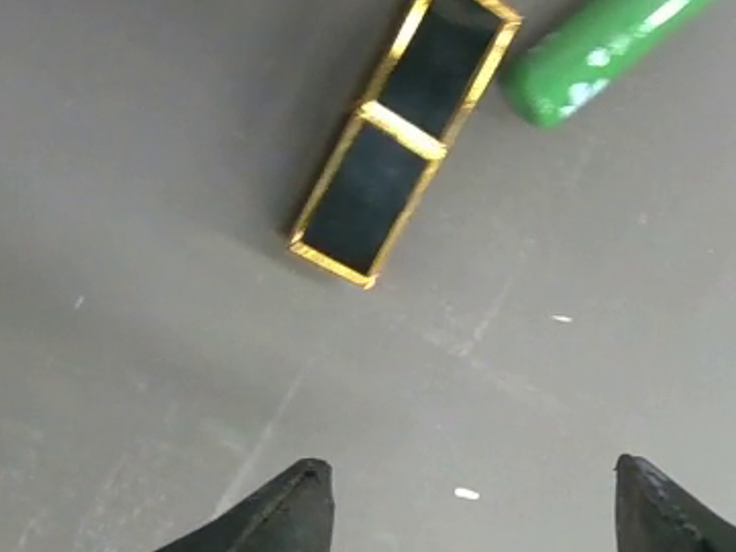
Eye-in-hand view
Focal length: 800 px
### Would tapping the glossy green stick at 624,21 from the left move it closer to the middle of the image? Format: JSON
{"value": "no"}

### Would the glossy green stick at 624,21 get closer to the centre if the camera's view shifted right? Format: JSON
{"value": "yes"}

